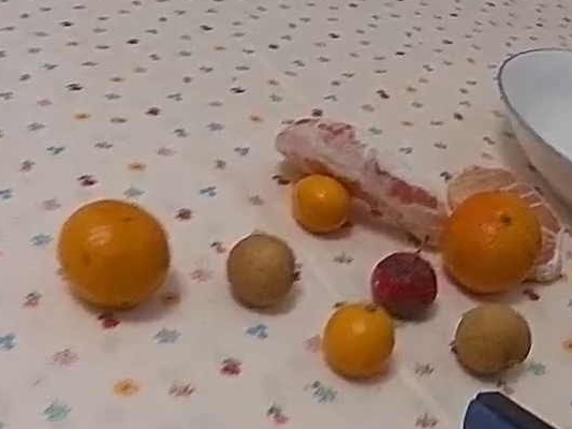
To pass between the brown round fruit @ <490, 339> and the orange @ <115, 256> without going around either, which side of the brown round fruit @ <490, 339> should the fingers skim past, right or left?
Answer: left
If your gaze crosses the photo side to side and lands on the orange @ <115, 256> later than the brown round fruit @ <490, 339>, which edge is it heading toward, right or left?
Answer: left
